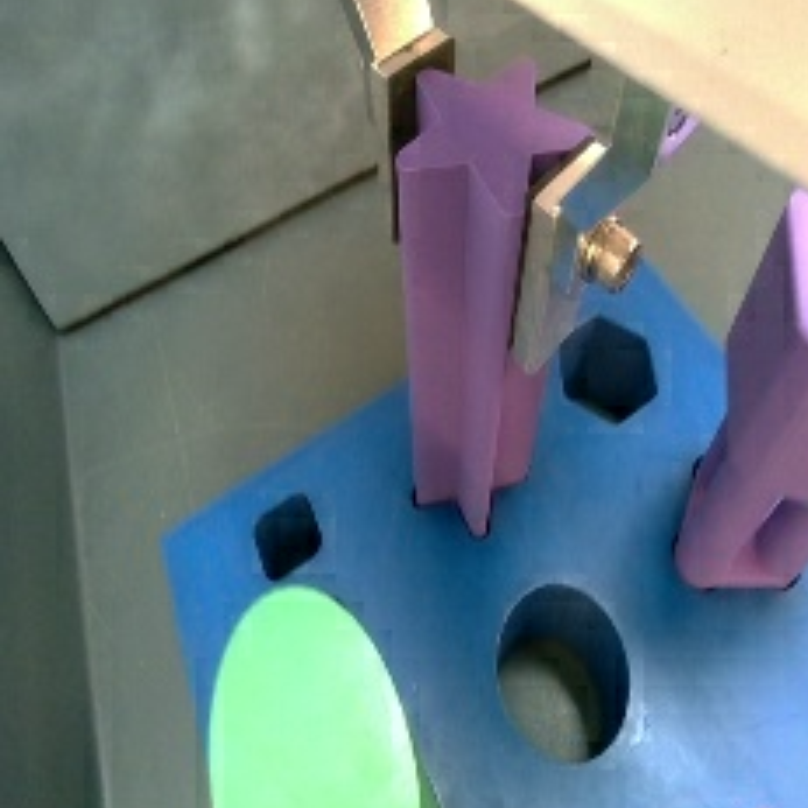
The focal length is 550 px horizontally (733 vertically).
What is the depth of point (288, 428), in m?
0.290
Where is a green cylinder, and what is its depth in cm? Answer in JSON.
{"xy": [316, 718], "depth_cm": 8.2}
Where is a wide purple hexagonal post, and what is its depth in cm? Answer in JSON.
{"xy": [788, 404], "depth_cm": 12.0}
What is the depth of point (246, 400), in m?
0.300
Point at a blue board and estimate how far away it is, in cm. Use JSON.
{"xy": [351, 533], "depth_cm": 20.8}
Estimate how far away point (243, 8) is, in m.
0.333
